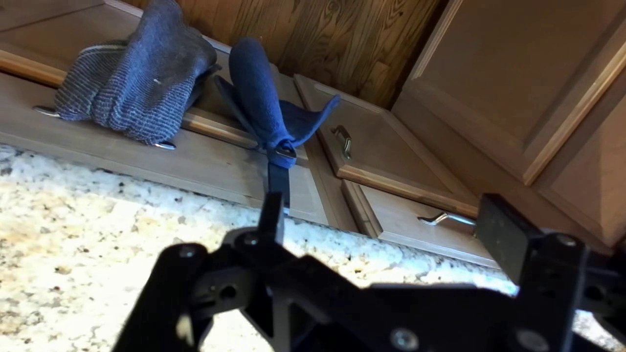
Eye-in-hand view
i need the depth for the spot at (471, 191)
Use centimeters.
71.3 centimeters
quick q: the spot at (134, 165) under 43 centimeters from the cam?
yes
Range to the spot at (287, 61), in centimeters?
102.3 centimeters
